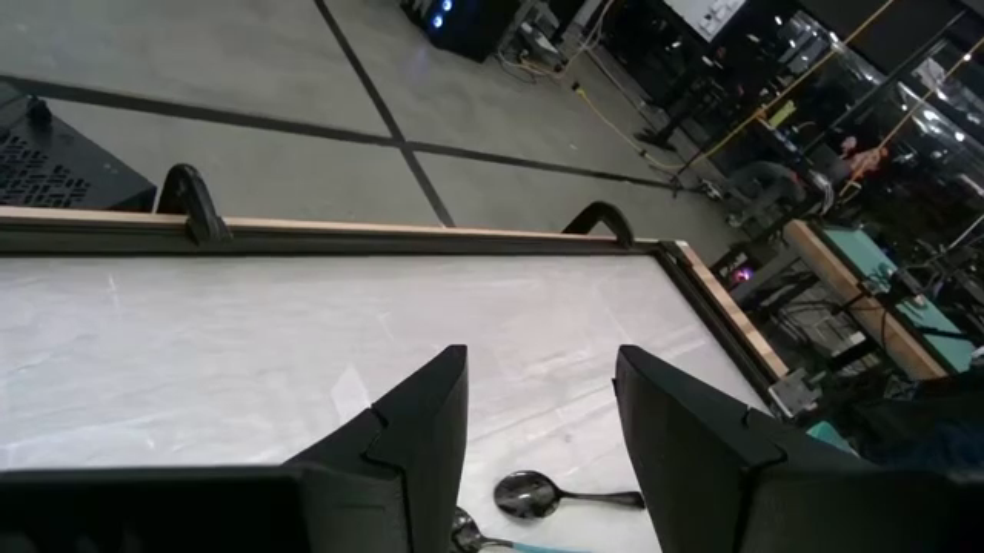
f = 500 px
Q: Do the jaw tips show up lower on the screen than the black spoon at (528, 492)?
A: no
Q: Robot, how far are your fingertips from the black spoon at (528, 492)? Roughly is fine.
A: 33 centimetres
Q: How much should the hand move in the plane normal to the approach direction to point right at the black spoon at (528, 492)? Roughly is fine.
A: right: 1 centimetre, down: 24 centimetres
